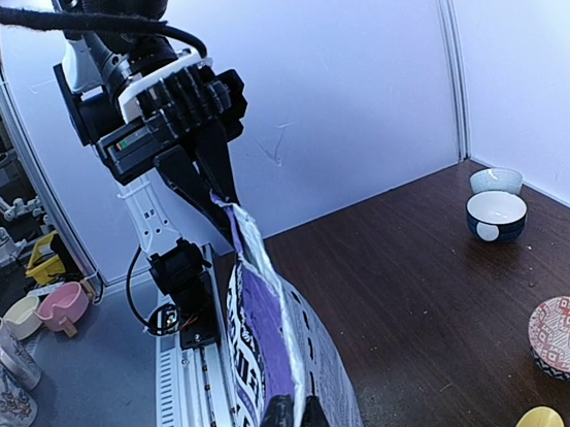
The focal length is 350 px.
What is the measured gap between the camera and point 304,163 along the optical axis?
779 millimetres

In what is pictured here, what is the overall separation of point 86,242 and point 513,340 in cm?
83.8

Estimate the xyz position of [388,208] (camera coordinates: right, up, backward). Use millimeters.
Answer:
(224, 11, -740)

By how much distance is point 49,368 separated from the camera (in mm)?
543

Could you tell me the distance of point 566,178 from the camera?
565 millimetres

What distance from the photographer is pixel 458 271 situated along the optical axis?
0.517 m

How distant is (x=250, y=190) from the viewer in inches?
30.31

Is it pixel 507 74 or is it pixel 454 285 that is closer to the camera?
pixel 454 285

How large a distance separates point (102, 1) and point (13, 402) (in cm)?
60.9

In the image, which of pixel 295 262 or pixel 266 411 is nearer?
pixel 266 411

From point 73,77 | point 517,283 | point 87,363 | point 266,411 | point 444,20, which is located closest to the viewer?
point 266,411

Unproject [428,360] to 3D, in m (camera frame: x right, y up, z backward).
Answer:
(0.184, -0.188, -0.397)

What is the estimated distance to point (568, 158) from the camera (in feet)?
1.783

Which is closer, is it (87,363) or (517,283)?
(517,283)

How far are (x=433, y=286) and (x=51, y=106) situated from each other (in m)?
0.794

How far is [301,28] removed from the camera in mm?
662

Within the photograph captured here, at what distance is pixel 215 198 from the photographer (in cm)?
21.2

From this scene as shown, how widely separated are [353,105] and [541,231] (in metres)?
0.480

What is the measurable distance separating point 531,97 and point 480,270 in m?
0.410

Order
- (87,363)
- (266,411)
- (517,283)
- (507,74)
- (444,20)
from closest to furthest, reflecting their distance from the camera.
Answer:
(266,411) → (517,283) → (87,363) → (507,74) → (444,20)

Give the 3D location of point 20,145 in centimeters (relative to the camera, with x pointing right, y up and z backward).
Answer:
(-55.5, 14.5, -57.9)

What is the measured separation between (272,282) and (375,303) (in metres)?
0.429

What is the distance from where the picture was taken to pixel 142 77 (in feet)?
0.654
